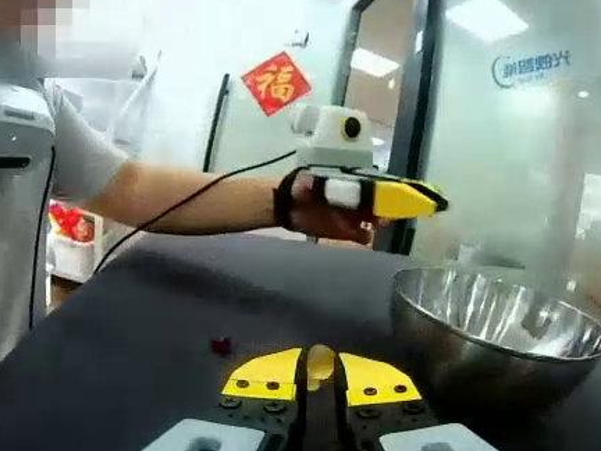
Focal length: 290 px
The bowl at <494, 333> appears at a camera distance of 0.224 meters.
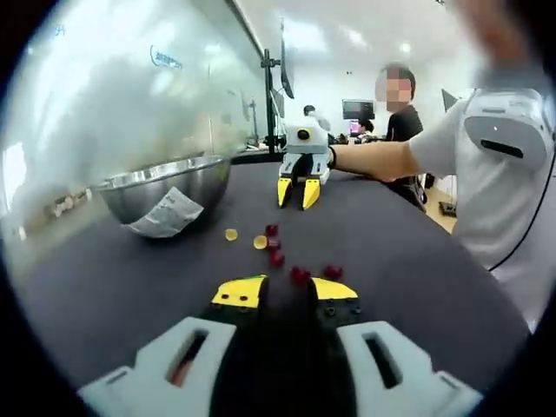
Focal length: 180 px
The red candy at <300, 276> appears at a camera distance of 0.140 meters.
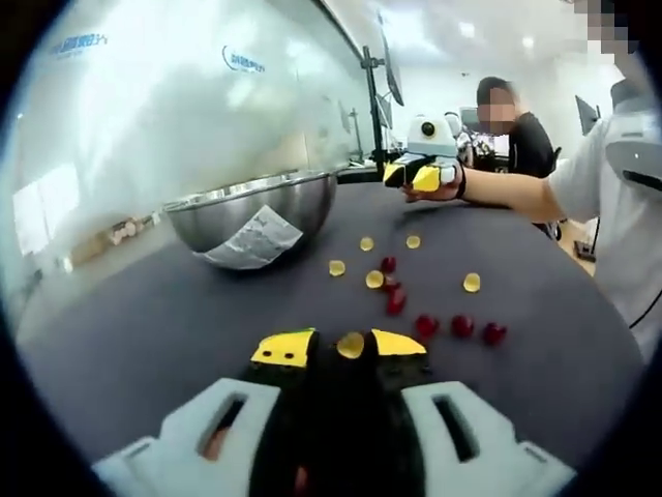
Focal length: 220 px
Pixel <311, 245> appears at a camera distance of 0.286 meters.
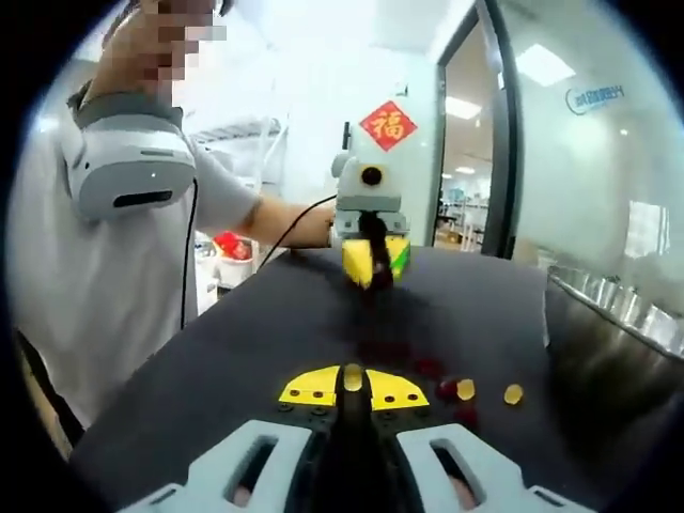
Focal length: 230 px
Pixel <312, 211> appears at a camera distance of 0.398 meters.
